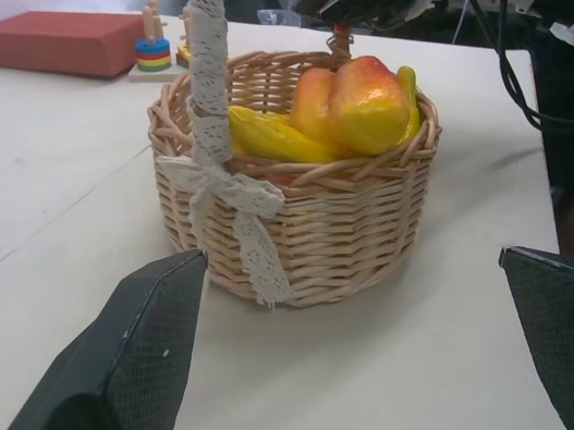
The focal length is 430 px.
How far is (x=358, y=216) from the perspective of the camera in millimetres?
219

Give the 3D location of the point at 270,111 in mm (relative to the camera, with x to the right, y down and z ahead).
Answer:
(-13, -85, 357)

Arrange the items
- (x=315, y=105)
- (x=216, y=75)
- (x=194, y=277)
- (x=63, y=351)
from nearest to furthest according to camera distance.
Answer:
1. (x=63, y=351)
2. (x=194, y=277)
3. (x=216, y=75)
4. (x=315, y=105)

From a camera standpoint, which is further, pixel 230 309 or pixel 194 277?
pixel 230 309

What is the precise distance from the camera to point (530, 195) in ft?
1.172

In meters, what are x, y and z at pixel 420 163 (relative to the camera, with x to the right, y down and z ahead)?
(0.073, -0.028, 0.233)

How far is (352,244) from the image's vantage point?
9.03 inches

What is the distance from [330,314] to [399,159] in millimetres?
100

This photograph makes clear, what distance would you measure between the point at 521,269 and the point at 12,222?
370 millimetres

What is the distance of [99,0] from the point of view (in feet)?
2.655

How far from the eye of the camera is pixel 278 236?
8.53 inches

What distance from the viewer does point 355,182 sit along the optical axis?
8.14 inches

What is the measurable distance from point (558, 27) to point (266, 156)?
1.010ft

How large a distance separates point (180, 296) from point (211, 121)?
12.9 centimetres

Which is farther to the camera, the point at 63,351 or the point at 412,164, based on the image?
the point at 412,164

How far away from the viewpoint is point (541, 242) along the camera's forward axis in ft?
1.016

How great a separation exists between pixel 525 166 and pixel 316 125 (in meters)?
0.243

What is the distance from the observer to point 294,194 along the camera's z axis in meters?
0.201

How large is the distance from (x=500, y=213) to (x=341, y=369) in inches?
7.85

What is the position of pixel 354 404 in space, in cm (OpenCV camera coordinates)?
(3.4, 9.6, 21.2)

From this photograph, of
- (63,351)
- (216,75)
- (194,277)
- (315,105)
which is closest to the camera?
(63,351)

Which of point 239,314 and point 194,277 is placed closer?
point 194,277

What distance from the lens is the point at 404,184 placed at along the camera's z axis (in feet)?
0.736
